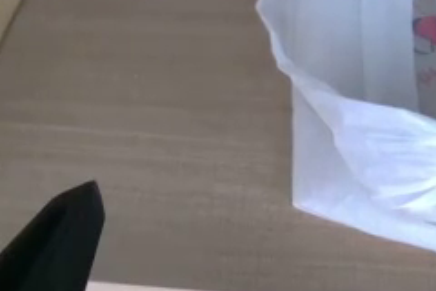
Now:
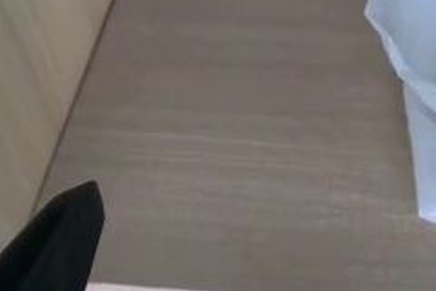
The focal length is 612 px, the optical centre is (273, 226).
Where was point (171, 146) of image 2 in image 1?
[63, 138]
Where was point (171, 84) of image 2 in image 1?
[72, 78]
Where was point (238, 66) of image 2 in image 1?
[141, 60]
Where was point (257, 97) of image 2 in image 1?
[154, 90]
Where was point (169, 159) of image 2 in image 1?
[60, 151]
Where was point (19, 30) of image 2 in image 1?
out of view
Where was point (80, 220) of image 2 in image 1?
on the gripper
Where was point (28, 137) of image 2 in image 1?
out of view
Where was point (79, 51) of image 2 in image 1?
out of view
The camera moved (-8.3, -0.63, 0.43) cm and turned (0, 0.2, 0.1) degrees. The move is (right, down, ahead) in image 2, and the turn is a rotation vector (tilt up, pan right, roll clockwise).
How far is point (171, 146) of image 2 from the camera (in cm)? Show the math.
In image 1: (63, 138)
Lens distortion: small
Corrected for the turn = (63, 138) rotated by (0, -0.2, -0.1) degrees = (60, 138)
Disparity in x = 60 - 171 = -111 px
Pixels from centre = 60 - 273 = -213 px
Depth = (focal length * move right - pixels from centre * move ahead) / disparity = (612 * (-8.3) - (-213) * 0.43) / (-111) = (-5079.6 - (-91.59)) / (-111) = -4988.01 / (-111) = 44.9 cm
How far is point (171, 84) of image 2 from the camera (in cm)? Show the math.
In image 1: (72, 78)
Lens distortion: small
Corrected for the turn = (72, 78) rotated by (0, -0.2, -0.1) degrees = (69, 78)
Disparity in x = 69 - 171 = -102 px
Pixels from centre = 69 - 273 = -204 px
Depth = (focal length * move right - pixels from centre * move ahead) / disparity = (612 * (-8.3) - (-204) * 0.43) / (-102) = (-5079.6 - (-87.72)) / (-102) = -4991.88 / (-102) = 48.9 cm
